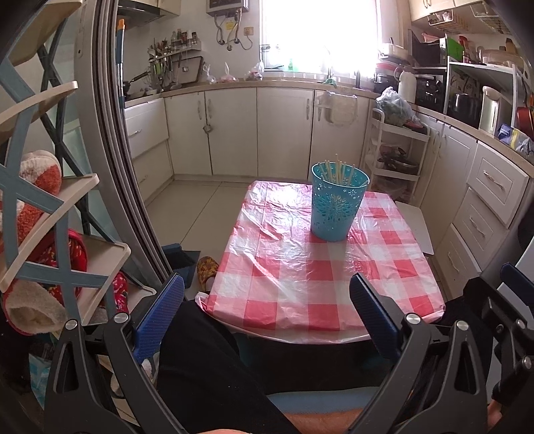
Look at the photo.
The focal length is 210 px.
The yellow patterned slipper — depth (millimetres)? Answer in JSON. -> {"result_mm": 824}
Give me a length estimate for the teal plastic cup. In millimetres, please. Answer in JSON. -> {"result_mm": 192}
